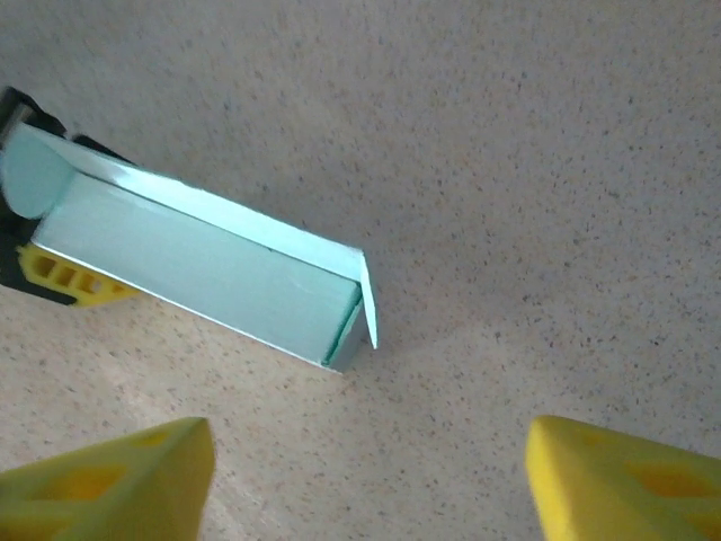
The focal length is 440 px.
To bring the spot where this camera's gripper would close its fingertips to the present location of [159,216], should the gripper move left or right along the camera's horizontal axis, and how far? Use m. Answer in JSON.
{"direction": "left", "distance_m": 0.095}

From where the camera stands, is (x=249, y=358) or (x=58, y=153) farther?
(x=249, y=358)

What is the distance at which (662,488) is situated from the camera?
72mm

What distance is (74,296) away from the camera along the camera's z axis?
0.803 feet

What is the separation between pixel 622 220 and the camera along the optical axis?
0.985 feet

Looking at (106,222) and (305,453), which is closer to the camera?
(106,222)

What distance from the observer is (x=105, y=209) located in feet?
0.67

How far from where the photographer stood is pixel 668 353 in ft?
0.93

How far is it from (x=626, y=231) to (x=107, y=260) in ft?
1.03

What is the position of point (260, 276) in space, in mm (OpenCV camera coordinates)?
(-45, 1, 196)

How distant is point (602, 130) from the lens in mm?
313

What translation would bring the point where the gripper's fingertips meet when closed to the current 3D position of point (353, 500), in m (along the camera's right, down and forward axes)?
(-0.007, 0.106, 0.181)

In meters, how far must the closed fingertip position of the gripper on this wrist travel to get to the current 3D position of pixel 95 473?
0.05

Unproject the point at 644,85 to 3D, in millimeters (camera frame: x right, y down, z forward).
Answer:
(206, -139, 318)

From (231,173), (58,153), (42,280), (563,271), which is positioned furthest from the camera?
(231,173)

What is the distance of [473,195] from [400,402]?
14.9 cm

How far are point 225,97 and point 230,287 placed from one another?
198mm

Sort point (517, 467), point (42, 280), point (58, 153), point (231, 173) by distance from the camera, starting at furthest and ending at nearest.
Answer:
point (231, 173)
point (517, 467)
point (42, 280)
point (58, 153)

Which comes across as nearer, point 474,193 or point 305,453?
point 305,453

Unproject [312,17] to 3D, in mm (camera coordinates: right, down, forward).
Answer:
(-38, -200, 339)

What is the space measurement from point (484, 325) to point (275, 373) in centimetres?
14.2

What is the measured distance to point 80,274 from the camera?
0.24 meters

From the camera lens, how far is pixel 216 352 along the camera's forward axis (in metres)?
0.29

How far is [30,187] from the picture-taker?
0.644 feet

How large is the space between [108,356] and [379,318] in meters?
0.18

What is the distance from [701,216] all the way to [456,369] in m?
0.20

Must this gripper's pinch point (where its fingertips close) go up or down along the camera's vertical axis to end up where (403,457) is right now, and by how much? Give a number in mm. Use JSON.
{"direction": "down", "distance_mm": 80}
